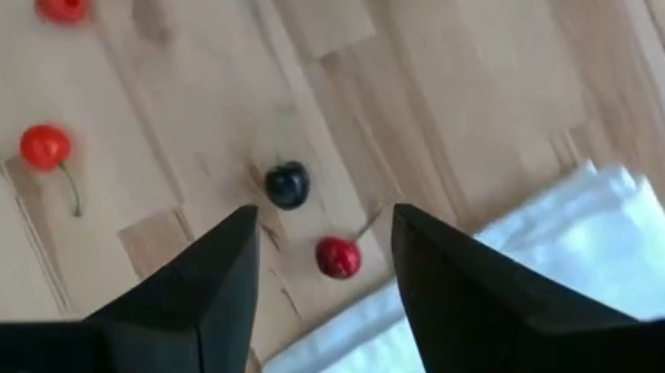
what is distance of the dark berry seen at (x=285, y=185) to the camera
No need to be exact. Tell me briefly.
That's 24 centimeters.
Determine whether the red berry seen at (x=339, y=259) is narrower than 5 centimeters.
Yes
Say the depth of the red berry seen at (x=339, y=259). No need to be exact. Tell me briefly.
Looks like 24 centimeters.
